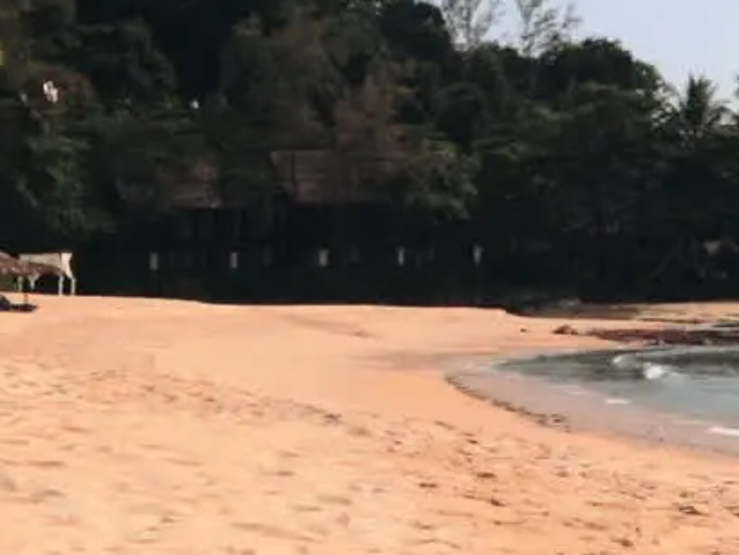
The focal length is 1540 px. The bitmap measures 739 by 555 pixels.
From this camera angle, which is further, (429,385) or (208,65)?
(208,65)

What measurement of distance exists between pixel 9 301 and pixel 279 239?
1784 centimetres

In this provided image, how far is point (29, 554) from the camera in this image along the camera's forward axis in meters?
5.60

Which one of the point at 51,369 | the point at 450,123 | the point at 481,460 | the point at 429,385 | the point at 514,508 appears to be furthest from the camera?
the point at 450,123

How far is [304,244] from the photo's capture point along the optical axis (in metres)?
53.2

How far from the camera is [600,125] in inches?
2120

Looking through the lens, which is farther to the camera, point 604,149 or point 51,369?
point 604,149

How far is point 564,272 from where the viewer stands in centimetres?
5657

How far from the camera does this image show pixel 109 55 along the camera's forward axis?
187ft

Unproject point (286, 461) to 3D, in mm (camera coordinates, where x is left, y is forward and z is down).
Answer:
(488, 8945, 1065)

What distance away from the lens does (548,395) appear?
67.7 feet

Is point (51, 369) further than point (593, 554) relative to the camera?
Yes

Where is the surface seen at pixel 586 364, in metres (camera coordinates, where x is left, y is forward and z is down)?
(-4.02, 30.15, 1.63)

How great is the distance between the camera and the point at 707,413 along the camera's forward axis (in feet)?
62.8

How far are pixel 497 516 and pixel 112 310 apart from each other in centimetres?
3088

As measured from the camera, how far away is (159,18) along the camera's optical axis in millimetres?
60237

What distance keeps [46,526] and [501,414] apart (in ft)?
35.5

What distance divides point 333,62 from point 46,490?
50.6 m

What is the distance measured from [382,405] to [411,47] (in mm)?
49174

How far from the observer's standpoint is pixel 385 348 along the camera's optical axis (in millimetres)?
31534

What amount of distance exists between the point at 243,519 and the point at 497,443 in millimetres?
5563

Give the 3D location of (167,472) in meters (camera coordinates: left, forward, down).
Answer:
(1.05, 7.97, 1.02)

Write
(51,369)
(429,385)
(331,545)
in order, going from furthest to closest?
(429,385)
(51,369)
(331,545)
